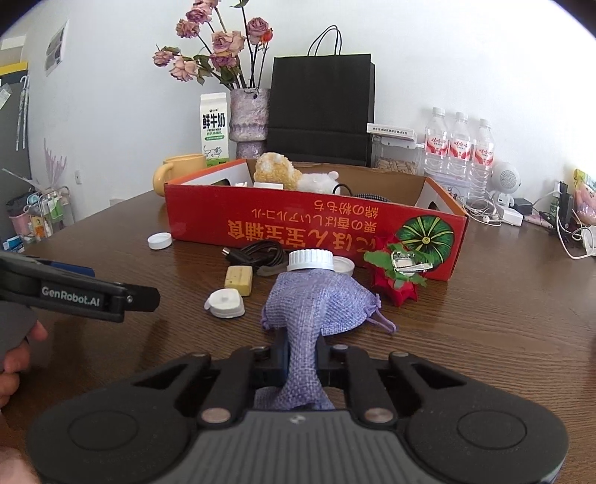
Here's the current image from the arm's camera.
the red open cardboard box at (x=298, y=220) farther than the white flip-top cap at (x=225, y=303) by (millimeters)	63
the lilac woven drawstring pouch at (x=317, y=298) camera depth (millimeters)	125
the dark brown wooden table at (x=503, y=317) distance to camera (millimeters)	202
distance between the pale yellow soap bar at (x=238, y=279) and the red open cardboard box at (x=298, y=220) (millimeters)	83
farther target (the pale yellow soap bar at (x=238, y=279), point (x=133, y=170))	point (x=133, y=170)
